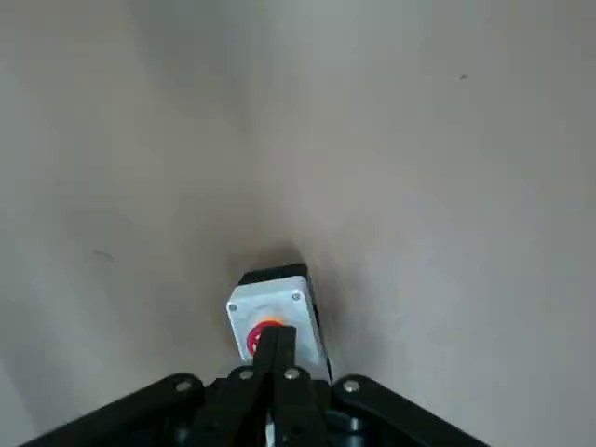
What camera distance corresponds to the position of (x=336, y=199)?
35.3 cm

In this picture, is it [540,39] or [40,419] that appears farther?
[40,419]

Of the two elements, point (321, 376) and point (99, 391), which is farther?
point (99, 391)

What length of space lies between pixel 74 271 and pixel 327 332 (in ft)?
0.939

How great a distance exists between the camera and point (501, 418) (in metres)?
0.410

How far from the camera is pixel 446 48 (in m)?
0.310

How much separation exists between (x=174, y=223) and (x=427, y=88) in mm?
275

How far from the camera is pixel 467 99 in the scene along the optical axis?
32.0cm

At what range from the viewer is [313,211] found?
0.358 meters

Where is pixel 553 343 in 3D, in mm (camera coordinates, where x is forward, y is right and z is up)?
(379, 269, -121)

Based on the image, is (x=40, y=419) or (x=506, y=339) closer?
(x=506, y=339)

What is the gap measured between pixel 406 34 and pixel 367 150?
0.102 metres

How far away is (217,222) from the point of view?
36.8cm

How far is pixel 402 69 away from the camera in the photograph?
12.48 inches

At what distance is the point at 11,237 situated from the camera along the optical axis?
388mm

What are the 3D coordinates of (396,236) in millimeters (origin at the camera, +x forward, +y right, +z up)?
(359, 96, -7)

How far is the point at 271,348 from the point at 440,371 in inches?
13.12

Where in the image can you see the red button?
(251, 341)
